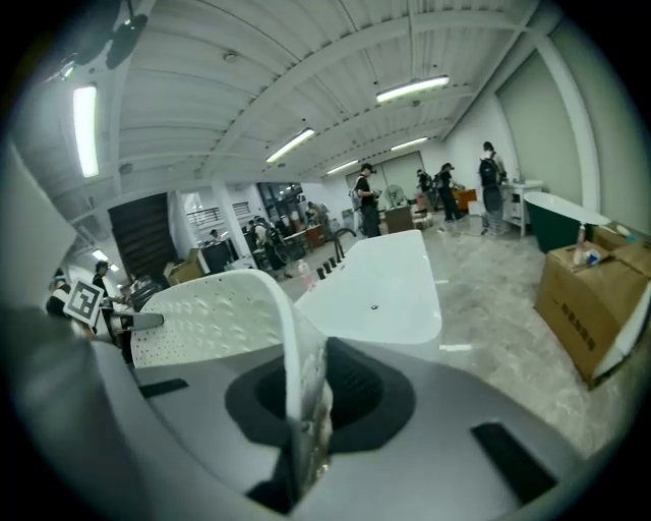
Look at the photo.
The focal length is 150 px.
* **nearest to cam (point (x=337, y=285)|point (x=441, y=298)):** point (x=337, y=285)
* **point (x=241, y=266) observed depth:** 2.73 m
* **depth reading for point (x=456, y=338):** 0.81 m
